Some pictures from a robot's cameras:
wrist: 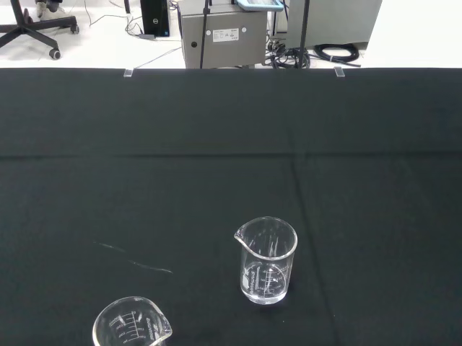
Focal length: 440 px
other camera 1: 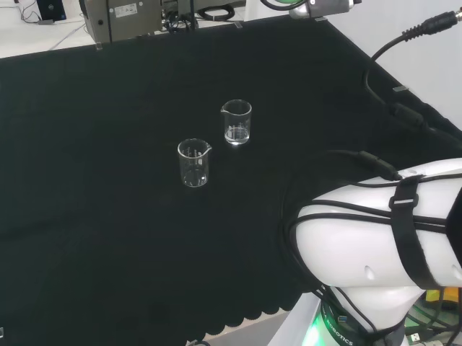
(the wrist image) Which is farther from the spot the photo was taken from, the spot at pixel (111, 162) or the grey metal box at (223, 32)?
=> grey metal box at (223, 32)
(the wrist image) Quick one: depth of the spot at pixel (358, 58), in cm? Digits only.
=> 252.1
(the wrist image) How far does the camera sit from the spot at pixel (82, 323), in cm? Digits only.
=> 54.5
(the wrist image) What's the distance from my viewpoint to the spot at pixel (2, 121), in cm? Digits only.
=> 86.9
